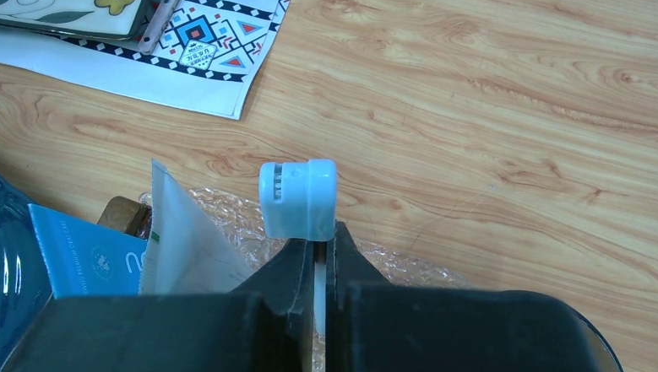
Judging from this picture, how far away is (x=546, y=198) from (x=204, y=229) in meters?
0.28

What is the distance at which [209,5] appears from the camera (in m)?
0.35

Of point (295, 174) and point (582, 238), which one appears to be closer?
point (295, 174)

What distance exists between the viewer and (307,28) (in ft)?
1.14

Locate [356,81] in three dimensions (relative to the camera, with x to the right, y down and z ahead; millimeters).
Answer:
(24, -95, 331)

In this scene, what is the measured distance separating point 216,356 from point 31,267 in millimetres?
291

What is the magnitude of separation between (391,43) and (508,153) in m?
0.15

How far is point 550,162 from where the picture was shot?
31.2cm

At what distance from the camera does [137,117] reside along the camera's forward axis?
12.27 inches

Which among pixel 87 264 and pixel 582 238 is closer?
pixel 87 264

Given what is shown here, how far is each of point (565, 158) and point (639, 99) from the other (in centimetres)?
9.9

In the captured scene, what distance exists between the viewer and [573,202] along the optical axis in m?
0.30

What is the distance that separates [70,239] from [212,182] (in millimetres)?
174

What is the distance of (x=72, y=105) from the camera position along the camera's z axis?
1.028ft

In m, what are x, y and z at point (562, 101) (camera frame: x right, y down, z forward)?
(0.211, -0.076, 0.331)

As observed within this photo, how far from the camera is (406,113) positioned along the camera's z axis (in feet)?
1.06

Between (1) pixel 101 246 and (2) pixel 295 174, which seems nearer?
(2) pixel 295 174

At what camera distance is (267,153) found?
306 mm

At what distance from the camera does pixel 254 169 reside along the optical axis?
0.30 m

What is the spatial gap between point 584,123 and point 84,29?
17.82 inches

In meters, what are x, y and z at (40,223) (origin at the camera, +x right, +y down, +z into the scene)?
(-0.096, 0.013, 0.117)

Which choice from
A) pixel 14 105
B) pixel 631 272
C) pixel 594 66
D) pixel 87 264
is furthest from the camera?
pixel 594 66

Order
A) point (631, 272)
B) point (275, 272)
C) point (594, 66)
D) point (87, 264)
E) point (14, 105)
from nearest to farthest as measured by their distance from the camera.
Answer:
1. point (275, 272)
2. point (87, 264)
3. point (631, 272)
4. point (14, 105)
5. point (594, 66)
